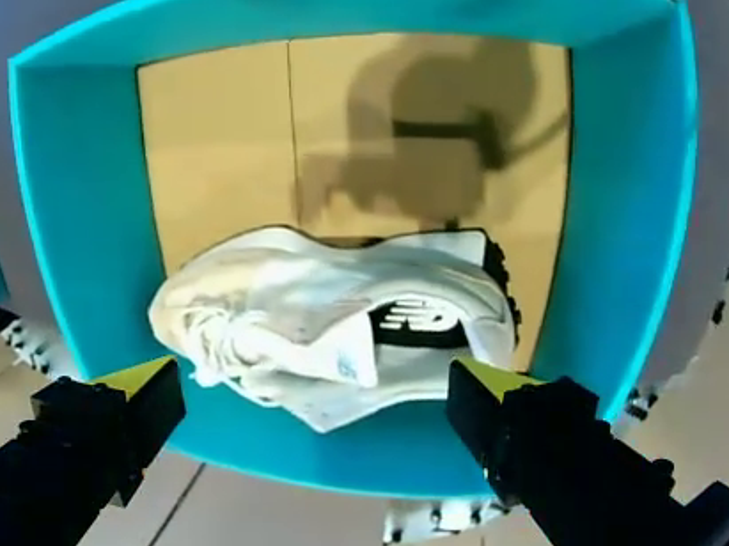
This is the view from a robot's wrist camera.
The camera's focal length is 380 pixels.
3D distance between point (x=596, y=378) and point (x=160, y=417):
23.2 centimetres
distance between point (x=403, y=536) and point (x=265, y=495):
118.7 centimetres
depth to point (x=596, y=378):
19.8 centimetres
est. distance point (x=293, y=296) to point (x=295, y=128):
12.8 centimetres
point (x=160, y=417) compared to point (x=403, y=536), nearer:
point (x=160, y=417)
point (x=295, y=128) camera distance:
26.3 centimetres
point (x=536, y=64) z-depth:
22.0 centimetres
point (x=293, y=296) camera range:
22.9 centimetres
